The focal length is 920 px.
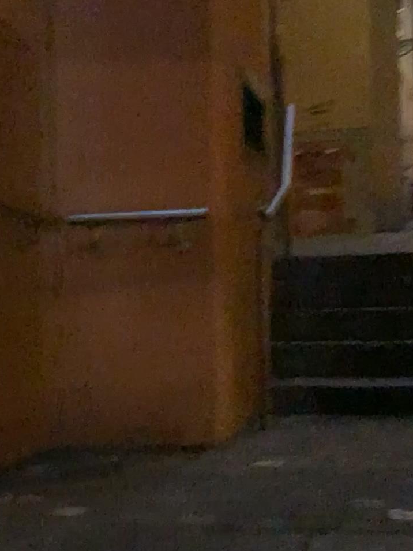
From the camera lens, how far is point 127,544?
2027mm

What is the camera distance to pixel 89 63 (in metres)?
3.35

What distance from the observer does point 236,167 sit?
132 inches

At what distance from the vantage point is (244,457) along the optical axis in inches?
116

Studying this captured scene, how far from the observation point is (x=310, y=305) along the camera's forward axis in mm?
4792

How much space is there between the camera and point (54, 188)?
331 cm

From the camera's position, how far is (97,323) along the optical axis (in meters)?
3.31

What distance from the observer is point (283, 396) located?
4.02 m

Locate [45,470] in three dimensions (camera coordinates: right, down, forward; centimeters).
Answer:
(-49, 60, 279)

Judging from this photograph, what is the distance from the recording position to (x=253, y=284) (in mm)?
3496

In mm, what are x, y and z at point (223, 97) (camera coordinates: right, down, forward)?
(57, -626, 3310)
